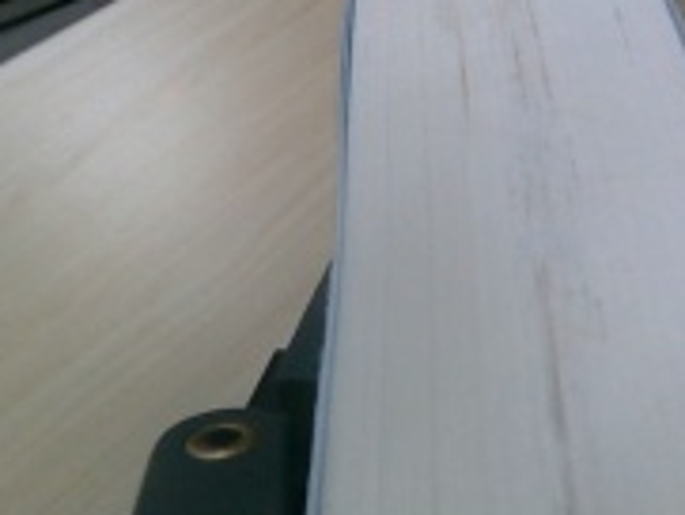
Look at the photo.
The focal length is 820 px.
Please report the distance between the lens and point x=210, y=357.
approximately 14.2 in

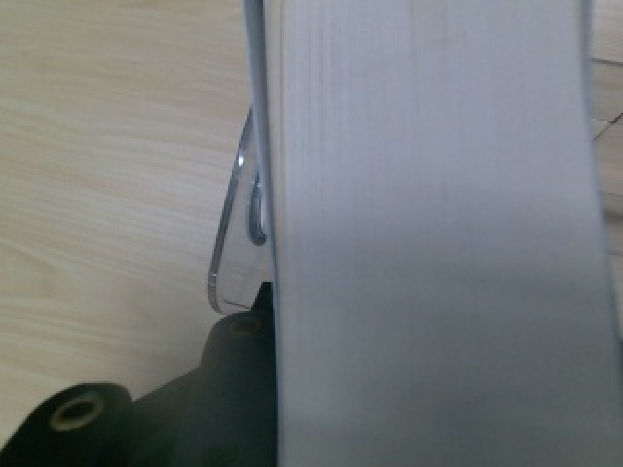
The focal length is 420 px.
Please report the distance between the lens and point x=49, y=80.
approximately 14.2 in

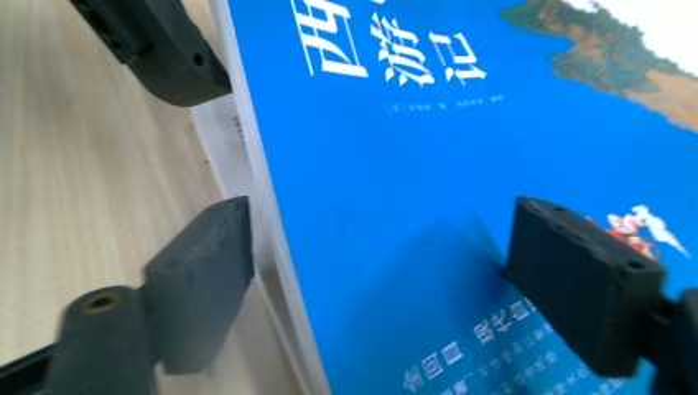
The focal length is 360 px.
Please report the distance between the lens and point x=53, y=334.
approximately 4.1 in

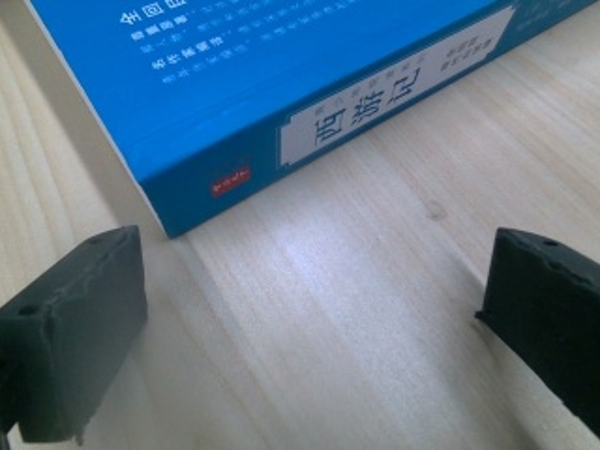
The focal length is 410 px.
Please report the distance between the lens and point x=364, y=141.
approximately 5.1 in

